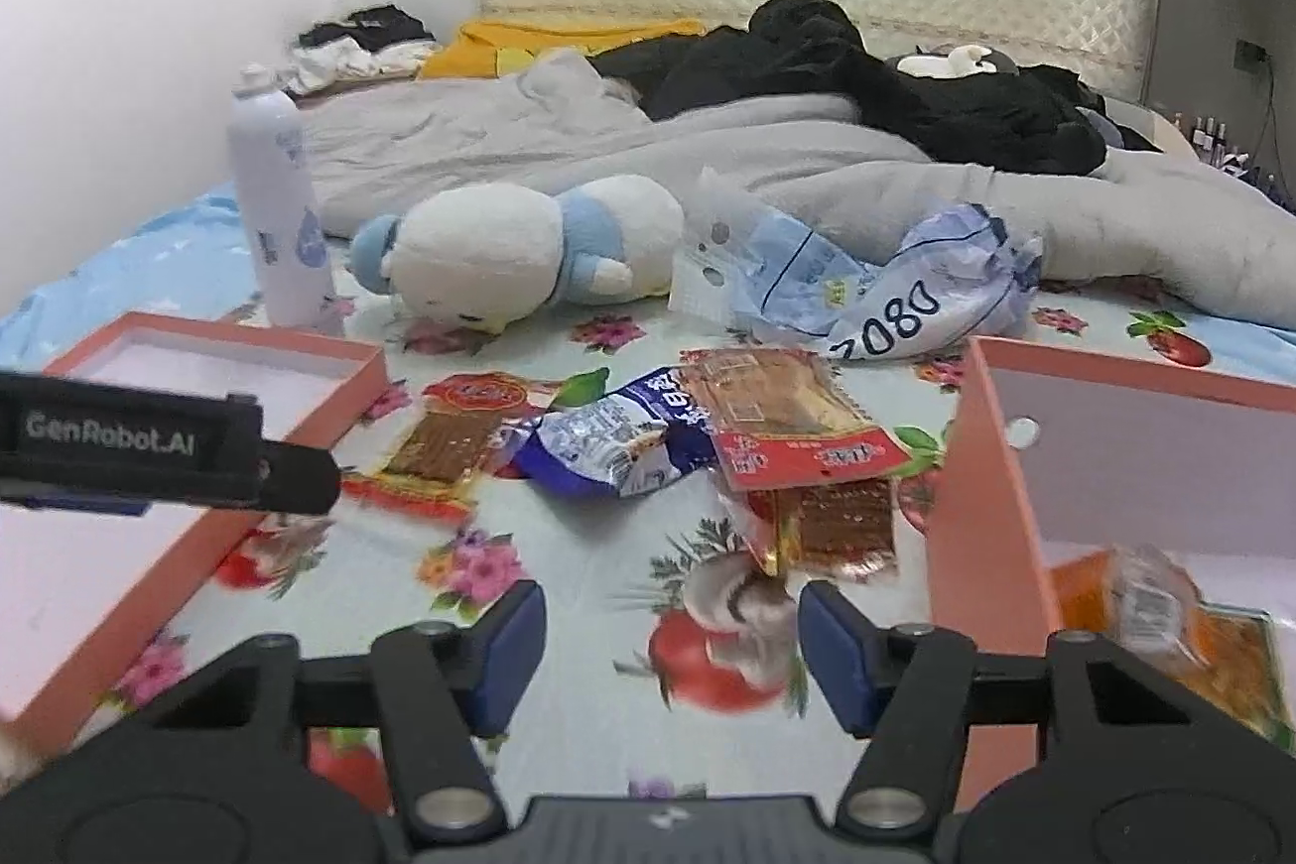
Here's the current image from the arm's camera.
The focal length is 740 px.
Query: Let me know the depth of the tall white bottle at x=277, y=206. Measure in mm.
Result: 440 millimeters.
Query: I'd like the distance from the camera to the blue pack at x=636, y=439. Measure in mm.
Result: Approximately 391 millimeters.
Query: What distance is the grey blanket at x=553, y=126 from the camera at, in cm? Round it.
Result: The grey blanket at x=553, y=126 sits about 88 centimeters away.
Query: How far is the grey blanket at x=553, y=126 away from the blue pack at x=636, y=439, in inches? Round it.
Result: approx 25 inches
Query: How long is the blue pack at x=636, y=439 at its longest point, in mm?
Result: I'd guess 106 millimeters.
